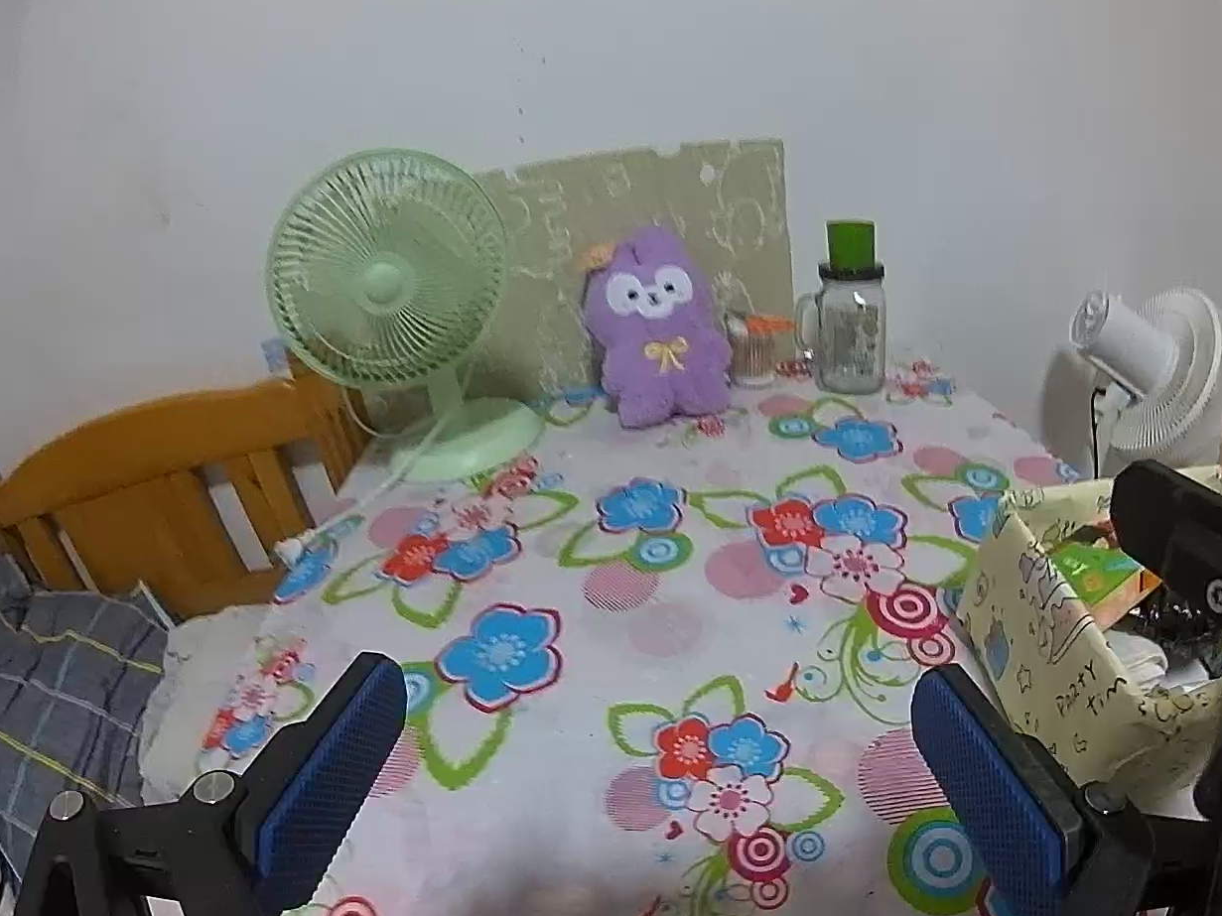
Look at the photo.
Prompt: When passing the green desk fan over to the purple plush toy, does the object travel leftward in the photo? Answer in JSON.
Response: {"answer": "no"}

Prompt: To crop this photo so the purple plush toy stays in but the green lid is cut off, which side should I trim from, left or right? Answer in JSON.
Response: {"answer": "right"}

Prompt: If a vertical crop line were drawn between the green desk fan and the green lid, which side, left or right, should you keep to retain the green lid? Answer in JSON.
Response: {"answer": "right"}

